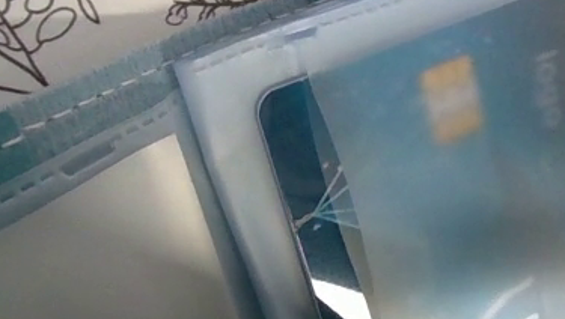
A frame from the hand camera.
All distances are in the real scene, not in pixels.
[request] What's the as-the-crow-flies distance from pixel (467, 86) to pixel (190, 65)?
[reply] 1.5 inches
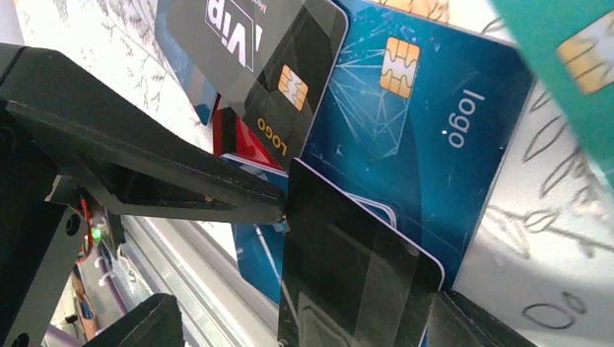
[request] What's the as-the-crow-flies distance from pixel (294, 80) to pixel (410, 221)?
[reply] 1.9 inches
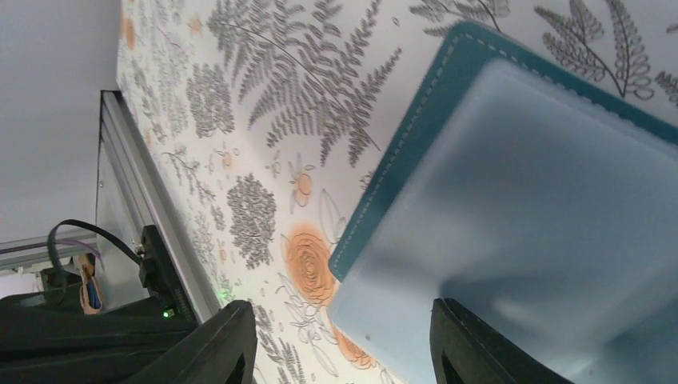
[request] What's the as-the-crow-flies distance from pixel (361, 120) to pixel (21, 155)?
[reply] 20.2 inches
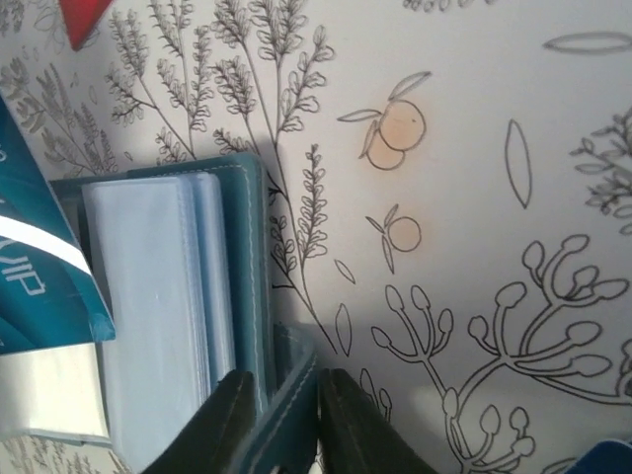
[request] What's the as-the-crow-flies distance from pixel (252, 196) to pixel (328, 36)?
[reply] 1.5 inches
